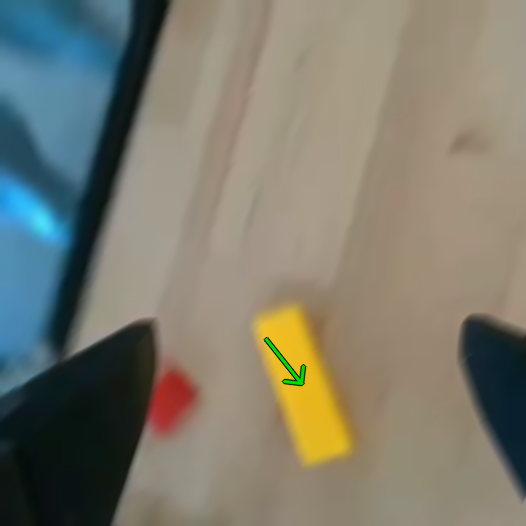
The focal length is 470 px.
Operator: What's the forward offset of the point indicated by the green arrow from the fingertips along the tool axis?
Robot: 5.3 in.
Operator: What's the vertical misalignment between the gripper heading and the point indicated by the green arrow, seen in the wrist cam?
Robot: 4.2 in down.
